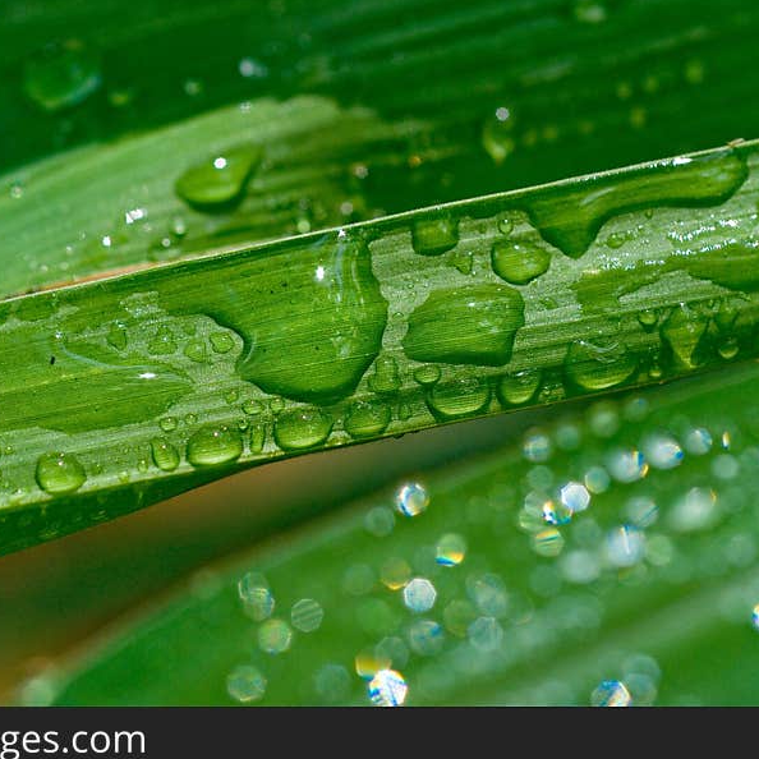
### I'd like the distance from the camera to point <295, 440>.
~52mm

### Measure the straight-line distance from point <83, 78> to the water droplet seen at <633, 194>.
~36mm

### At what distance from the camera does the water droplet seen at <633, 194> appear?
~51mm

### How far is point <665, 281> from me, looking through this camera?
~52mm

